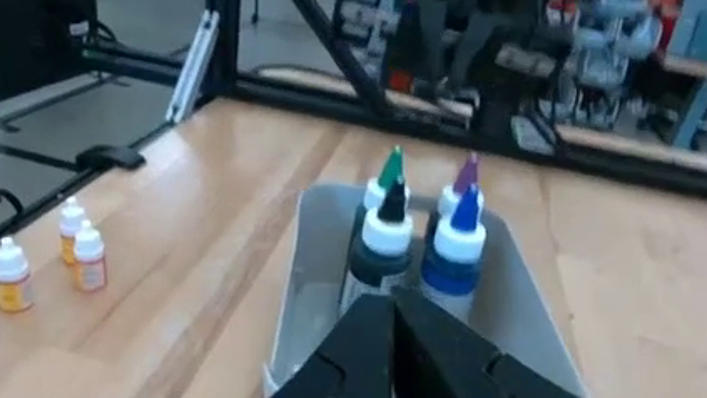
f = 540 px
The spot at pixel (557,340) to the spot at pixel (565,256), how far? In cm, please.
24.7
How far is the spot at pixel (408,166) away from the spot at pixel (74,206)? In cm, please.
35.5
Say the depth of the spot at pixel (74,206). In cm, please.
36.4
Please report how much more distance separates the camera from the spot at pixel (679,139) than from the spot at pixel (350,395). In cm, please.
236.5
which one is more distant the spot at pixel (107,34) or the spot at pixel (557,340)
spot at pixel (107,34)
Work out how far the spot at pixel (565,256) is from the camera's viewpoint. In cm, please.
48.7
